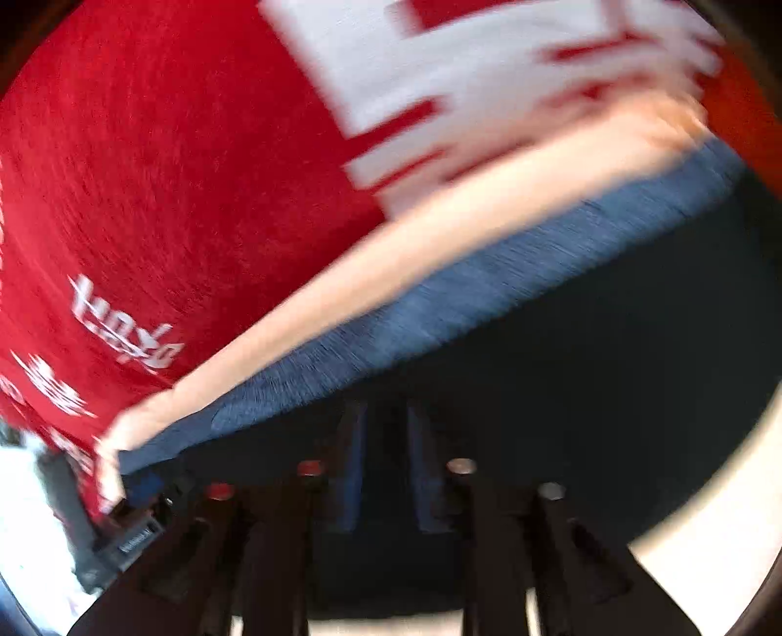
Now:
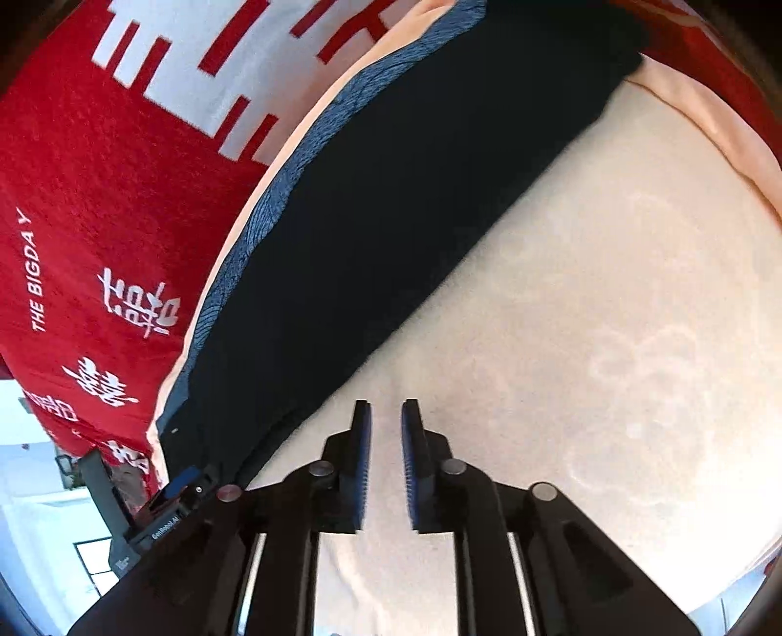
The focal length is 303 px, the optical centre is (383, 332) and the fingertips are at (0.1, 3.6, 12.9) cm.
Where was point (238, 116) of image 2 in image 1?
[412, 125]
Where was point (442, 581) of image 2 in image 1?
out of view
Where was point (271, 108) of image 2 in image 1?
[458, 139]
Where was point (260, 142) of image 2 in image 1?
[406, 175]
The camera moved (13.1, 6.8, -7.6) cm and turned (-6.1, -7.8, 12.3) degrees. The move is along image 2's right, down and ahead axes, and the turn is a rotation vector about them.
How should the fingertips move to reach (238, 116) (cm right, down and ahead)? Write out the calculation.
In image 1: (412, 125)
Lens distortion: too large to triangulate
Depth by eye ≈ 19.3 cm
Right of the camera ≈ -12.8 cm
Down from the camera ≈ -19.1 cm
Offset = (right, down, depth) - fingertips = (-12.8, -19.1, 19.3) - (0.1, 3.6, 12.9) = (-12.9, -22.7, 6.4) cm
Is that point where the fingertips would close? no
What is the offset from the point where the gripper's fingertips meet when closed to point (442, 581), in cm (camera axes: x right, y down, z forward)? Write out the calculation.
In image 1: out of view, so can't triangulate
Depth by eye ≈ 13.9 cm
Right of the camera ≈ 3.7 cm
Down from the camera ≈ 15.6 cm
Offset = (right, down, depth) - fingertips = (3.7, 15.6, 13.9) - (0.1, 3.6, 12.9) = (3.6, 12.0, 1.0) cm
Is that point where the fingertips would close? no
